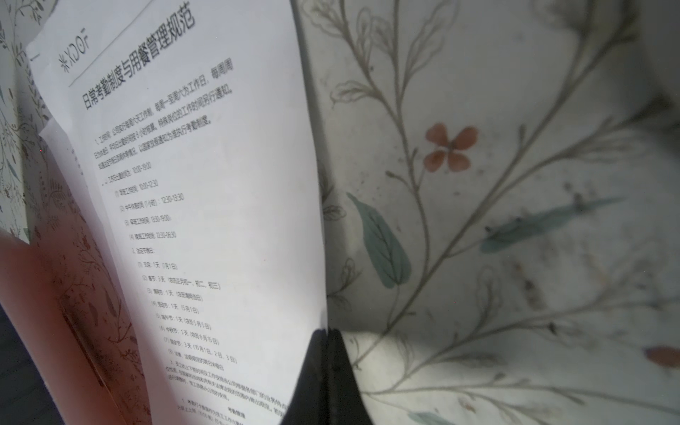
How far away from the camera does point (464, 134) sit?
0.07 m

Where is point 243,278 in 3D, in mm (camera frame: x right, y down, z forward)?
(-42, 33, 117)

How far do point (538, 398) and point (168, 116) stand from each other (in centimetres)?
17.3

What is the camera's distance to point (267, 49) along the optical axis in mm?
83

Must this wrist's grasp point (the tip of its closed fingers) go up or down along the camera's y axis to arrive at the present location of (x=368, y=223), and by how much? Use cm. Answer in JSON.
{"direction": "up", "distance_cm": 4.5}

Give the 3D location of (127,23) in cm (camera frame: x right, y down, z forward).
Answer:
(-9.3, -8.0, 11.0)

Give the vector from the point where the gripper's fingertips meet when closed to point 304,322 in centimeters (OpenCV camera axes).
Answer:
(-1.0, -0.2, 1.3)

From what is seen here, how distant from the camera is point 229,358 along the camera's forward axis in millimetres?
141

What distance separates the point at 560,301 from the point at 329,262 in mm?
70

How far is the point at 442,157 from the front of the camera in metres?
0.07

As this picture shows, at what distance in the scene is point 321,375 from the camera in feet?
0.23

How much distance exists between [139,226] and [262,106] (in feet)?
0.40

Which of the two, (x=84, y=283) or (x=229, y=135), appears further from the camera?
(x=84, y=283)

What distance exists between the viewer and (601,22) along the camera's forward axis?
4.9 centimetres

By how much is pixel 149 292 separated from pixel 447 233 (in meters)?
0.20

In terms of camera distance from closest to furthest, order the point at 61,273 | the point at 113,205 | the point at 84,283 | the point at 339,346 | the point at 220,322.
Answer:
1. the point at 339,346
2. the point at 220,322
3. the point at 113,205
4. the point at 84,283
5. the point at 61,273

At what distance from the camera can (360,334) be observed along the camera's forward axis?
0.10 m

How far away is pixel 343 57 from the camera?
0.07m

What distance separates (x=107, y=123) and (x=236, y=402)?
177 mm

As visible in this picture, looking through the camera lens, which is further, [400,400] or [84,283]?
[84,283]

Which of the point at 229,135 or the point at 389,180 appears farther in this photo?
the point at 229,135

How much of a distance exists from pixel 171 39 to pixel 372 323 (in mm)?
137

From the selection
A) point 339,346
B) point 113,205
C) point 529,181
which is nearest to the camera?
point 529,181

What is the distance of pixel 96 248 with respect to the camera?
204mm

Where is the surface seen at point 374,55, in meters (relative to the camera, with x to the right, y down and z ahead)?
(0.014, -0.042, 0.070)

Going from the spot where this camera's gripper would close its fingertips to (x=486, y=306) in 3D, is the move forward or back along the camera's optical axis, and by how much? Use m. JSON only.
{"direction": "back", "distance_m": 0.022}

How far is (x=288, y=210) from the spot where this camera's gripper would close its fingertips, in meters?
0.05
